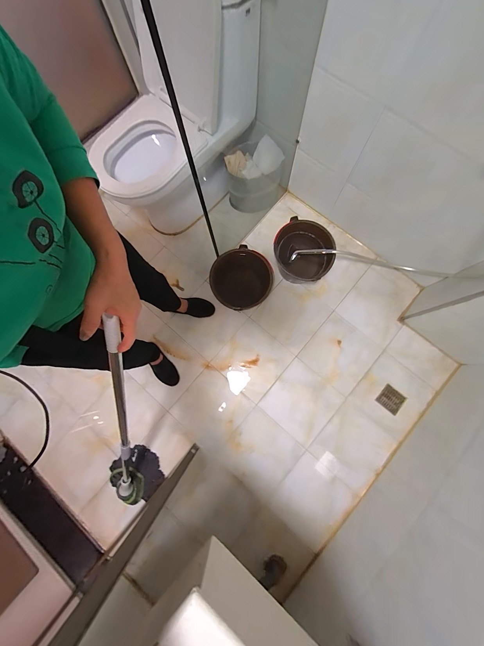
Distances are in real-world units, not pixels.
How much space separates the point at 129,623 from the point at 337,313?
5.029 ft

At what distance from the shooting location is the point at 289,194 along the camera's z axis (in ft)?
4.249

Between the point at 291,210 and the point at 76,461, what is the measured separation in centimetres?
163.3

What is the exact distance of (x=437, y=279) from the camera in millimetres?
1125

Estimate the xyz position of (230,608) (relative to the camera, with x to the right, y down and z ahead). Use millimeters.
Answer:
(-22, 559, 476)

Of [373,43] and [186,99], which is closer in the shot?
[373,43]

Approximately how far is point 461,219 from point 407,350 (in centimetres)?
58.8

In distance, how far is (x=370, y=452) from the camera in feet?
3.532

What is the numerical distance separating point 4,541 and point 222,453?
1.052 m

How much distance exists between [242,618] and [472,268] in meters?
1.250

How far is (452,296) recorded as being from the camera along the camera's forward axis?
95.7cm

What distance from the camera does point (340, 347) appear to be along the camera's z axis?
1172mm

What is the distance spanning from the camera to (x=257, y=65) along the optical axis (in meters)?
0.885

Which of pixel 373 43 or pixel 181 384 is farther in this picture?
pixel 181 384

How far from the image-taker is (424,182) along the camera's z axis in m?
0.843

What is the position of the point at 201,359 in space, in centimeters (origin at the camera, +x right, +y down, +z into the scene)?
(-20.0, 17.7, 118.7)

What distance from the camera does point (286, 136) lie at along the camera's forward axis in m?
1.044

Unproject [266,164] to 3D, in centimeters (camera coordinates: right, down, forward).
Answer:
(11.0, -72.6, 111.6)

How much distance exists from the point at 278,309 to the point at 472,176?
0.796 metres

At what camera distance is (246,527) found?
0.974m

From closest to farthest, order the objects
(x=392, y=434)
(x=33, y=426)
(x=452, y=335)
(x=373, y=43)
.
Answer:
1. (x=373, y=43)
2. (x=452, y=335)
3. (x=392, y=434)
4. (x=33, y=426)

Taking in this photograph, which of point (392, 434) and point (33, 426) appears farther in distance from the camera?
point (33, 426)

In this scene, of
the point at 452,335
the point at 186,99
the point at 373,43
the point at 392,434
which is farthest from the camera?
the point at 392,434
